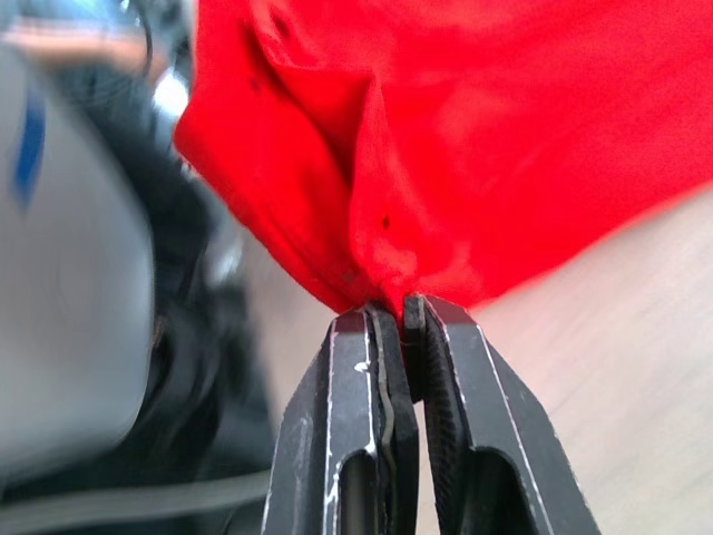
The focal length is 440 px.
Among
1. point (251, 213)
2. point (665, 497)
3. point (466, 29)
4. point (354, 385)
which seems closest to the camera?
point (354, 385)

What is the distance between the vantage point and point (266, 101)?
111 millimetres

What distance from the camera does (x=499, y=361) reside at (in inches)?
2.71

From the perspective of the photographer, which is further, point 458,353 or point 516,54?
point 516,54

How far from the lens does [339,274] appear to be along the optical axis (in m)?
0.099

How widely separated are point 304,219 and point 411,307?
0.111ft

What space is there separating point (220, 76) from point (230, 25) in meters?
0.020

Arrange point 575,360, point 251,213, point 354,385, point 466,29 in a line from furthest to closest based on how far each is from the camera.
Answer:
point 466,29 → point 575,360 → point 251,213 → point 354,385

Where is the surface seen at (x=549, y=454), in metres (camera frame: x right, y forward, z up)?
(0.026, 0.058, -0.025)

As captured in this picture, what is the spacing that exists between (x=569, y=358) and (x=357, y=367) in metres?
0.125

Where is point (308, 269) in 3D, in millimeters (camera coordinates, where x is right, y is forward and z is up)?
(-11, 101, -1)

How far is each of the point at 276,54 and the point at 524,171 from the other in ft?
0.380

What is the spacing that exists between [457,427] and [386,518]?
0.018m

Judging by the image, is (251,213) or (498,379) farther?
(251,213)

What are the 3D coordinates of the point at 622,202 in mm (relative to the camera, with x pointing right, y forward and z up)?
(103, 166, 25)

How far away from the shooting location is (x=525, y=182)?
0.180 m

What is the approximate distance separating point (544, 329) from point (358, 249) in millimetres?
102

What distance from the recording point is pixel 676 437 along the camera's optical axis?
0.138 meters

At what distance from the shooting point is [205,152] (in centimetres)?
9.8

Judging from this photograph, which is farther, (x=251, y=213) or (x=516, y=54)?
(x=516, y=54)

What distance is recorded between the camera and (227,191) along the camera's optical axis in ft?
0.324

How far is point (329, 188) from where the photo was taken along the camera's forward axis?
0.108 metres

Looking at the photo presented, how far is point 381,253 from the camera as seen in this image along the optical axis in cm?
9.8
